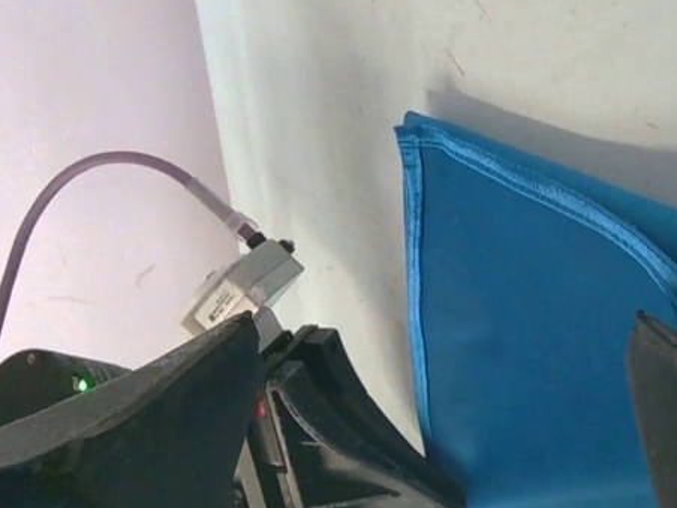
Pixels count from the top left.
[INFO] nearer of the spot at pixel [551, 218] and the spot at pixel [253, 381]: spot at pixel [253, 381]
[INFO] front-most of the spot at pixel [80, 140], the spot at pixel [147, 417]: spot at pixel [147, 417]
[INFO] farthest of the spot at pixel [196, 240] and the spot at pixel [253, 267]: spot at pixel [196, 240]
